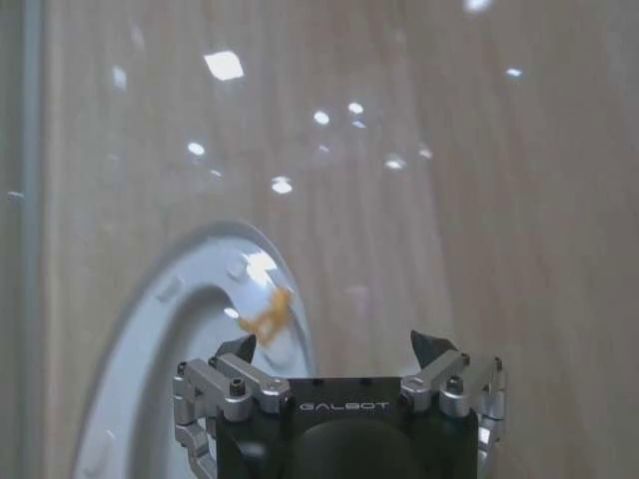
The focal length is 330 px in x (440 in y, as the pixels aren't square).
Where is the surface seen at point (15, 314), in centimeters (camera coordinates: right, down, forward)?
(-75.7, 13.2, 79.0)

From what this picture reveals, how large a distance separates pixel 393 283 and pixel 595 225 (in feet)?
1.739

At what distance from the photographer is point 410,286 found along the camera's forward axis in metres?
0.782

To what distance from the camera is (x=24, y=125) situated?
90.8cm

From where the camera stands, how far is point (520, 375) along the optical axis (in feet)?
1.416

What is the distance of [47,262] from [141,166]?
0.323 m

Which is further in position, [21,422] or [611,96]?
[21,422]

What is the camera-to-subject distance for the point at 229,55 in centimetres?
91.7

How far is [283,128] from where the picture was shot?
872mm

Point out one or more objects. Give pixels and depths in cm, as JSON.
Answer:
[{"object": "lid", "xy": [161, 349], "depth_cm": 53.5}]

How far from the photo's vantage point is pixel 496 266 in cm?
47.6

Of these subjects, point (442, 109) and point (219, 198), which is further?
point (219, 198)

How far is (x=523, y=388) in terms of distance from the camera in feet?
1.395

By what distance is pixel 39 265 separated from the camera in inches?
33.76

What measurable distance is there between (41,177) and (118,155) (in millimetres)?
206

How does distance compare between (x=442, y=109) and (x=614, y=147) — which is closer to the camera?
(x=614, y=147)

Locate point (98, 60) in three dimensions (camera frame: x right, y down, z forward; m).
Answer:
(-0.670, -0.409, 0.958)

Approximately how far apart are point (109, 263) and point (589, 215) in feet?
3.283
